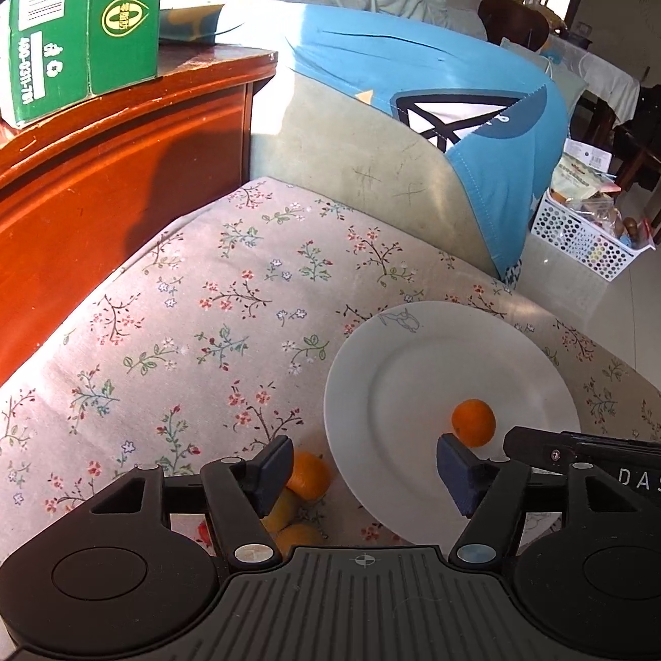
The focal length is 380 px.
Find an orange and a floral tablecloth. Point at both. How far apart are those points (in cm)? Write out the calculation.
Orange: at (473, 422), depth ≈ 24.4 cm
Floral tablecloth: at (187, 330), depth ≈ 27.2 cm
Gap in the image plane ≈ 22.0 cm
Depth gap = 27.2 - 24.4 = 2.8 cm
Straight-line distance = √(gap in the image plane² + depth gap²) = √(22.0² + 2.8²) = 22.2 cm
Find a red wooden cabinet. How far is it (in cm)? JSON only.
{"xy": [86, 213], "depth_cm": 22.9}
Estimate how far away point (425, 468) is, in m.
0.240
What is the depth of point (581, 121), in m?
2.178
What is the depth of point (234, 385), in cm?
25.5
